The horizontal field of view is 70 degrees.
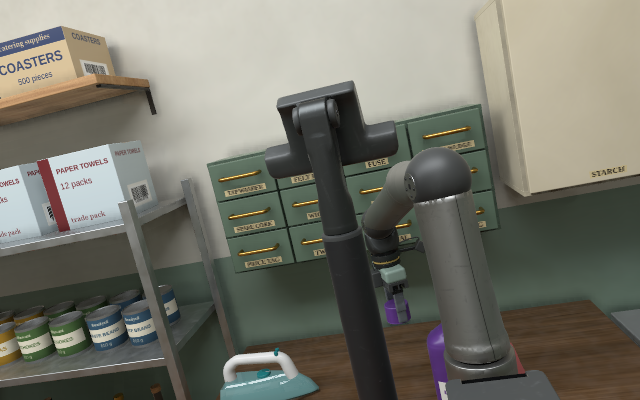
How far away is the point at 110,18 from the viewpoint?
1.56 meters

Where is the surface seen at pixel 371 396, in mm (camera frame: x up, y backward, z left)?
(-255, -595, -67)

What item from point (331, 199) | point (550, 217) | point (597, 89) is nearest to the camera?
point (331, 199)

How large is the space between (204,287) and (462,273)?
1244 millimetres

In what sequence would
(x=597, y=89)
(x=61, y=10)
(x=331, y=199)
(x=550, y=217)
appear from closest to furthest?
1. (x=331, y=199)
2. (x=597, y=89)
3. (x=550, y=217)
4. (x=61, y=10)

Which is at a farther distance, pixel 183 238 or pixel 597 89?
pixel 183 238

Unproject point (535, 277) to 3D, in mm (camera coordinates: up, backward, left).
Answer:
(-257, -1523, -715)

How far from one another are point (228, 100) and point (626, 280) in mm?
1434

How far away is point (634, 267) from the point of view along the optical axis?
57.88 inches

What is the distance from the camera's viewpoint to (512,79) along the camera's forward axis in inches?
44.98

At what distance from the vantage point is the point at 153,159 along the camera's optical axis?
1640 mm

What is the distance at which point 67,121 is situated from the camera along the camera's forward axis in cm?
165.9

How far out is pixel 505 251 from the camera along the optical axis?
1520 millimetres

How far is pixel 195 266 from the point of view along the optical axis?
66.84 inches

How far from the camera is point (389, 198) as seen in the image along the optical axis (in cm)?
83.3

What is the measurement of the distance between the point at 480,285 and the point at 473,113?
701mm

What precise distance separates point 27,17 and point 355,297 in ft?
5.47

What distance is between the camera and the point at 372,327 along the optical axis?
22.86 inches

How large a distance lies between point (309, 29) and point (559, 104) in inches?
30.61

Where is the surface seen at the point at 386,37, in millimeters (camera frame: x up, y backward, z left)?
(511, -1444, -209)

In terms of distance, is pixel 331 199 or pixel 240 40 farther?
pixel 240 40

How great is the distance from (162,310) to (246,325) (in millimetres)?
489

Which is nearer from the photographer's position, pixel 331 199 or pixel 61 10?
pixel 331 199
